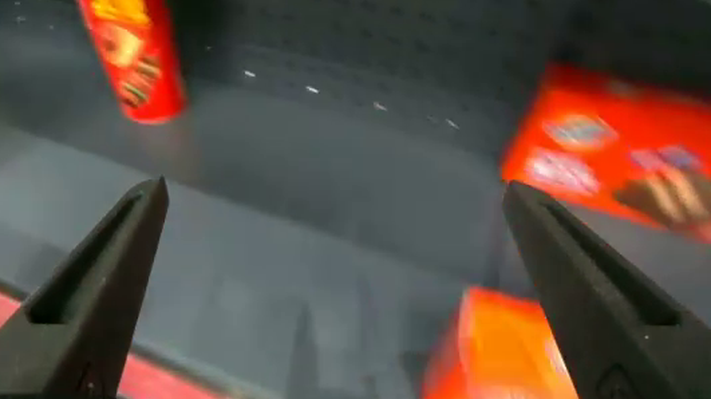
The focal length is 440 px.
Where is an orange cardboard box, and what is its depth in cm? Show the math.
Location: (625, 146)
Edges: (617, 214), (654, 88)
Apparent size = sqrt((654 - 617)^2 + (214 - 88)^2) = 131 px
Real size ≈ 10.9 cm
Distance = focal length * real size / apparent size = 440 * 10.9 / 131 = 36.6 cm
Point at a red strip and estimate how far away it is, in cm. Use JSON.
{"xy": [170, 395], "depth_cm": 30.8}
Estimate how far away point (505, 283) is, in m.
0.334
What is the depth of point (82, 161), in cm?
41.7
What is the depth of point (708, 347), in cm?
7.1
